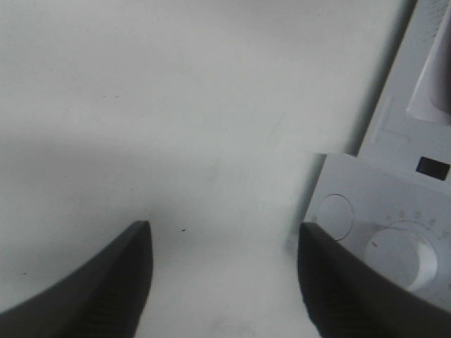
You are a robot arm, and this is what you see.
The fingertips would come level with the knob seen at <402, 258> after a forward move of 8 cm.
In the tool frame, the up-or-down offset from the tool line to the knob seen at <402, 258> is 6 cm down.
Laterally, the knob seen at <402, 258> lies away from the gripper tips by 11 cm to the right.
